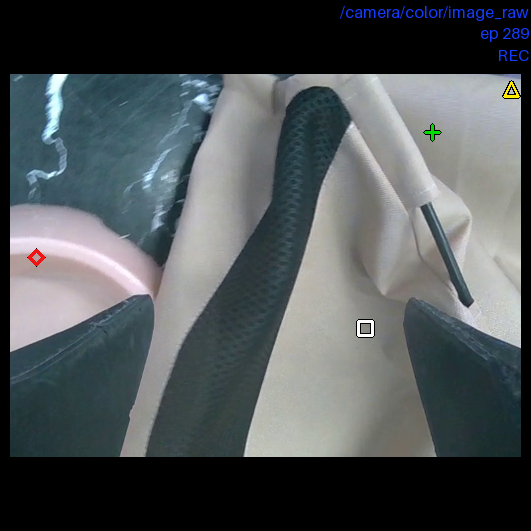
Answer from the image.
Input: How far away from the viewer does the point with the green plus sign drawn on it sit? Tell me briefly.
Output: Looks like 24.5 centimeters.
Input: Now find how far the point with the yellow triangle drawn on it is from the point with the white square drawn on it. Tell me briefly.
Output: ~16.7 centimeters
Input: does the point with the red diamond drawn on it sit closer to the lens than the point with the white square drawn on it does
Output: yes
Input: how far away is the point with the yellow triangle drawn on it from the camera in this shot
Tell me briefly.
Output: Looks like 24.0 centimeters.
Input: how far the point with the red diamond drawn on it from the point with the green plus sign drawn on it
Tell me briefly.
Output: Around 22.4 centimeters, point to point.
